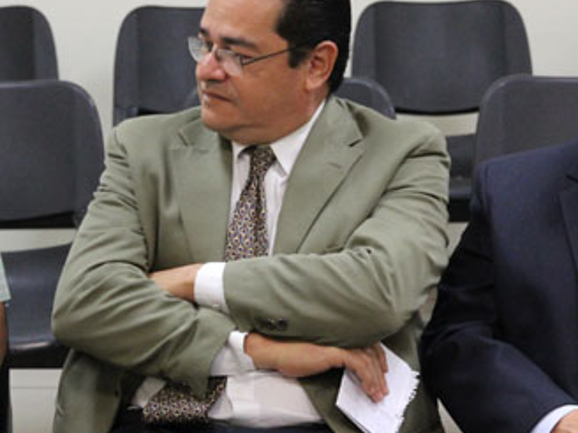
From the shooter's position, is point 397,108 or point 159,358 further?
point 397,108

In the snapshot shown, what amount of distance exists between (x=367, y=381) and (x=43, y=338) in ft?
3.10

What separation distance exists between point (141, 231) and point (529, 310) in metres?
0.74

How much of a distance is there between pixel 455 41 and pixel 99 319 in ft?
8.61

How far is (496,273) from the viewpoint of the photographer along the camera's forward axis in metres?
2.39

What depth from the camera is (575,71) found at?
492 centimetres

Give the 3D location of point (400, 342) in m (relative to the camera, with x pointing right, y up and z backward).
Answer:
(0.21, -0.24, -2.42)

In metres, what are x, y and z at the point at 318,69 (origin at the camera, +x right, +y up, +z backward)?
(0.06, 0.29, -2.52)

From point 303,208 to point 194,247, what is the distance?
219 millimetres

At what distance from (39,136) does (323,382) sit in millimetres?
1457

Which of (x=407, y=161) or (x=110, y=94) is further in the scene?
(x=110, y=94)

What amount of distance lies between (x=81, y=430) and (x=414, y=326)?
670 millimetres

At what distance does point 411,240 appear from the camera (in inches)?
91.8

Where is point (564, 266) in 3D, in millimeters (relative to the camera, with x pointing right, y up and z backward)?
(500, -91, -2327)

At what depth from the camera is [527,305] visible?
234 cm

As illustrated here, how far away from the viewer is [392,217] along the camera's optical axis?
93.4 inches

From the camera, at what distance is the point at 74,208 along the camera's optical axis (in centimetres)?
345

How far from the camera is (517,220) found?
2386mm

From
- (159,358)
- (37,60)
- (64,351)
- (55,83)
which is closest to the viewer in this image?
(159,358)

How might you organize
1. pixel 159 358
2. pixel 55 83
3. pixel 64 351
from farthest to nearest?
pixel 55 83 > pixel 64 351 > pixel 159 358

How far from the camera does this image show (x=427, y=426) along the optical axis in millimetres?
2381

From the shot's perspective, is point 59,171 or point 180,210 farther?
point 59,171

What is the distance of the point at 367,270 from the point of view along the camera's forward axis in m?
2.25
